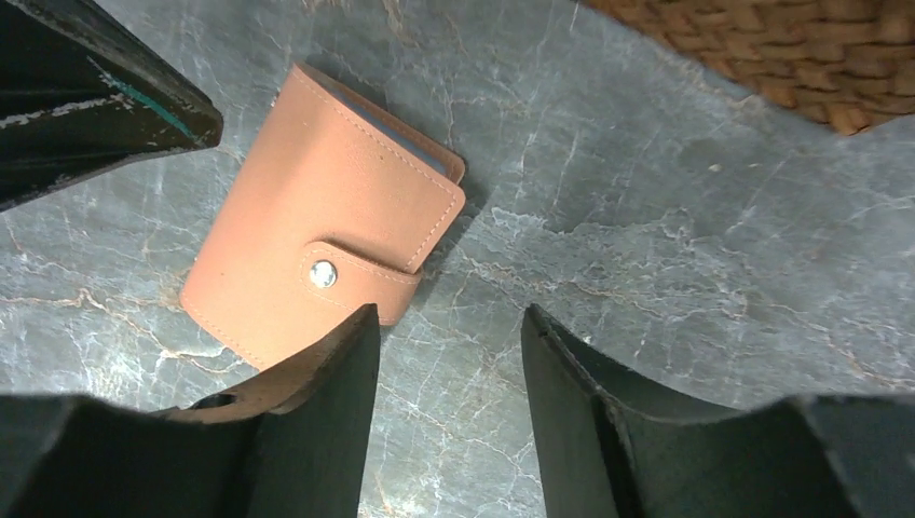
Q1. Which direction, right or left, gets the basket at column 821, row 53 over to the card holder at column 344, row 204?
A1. left

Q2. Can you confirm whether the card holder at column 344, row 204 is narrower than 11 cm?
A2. yep

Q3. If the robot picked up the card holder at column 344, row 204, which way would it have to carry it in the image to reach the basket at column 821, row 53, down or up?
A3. up

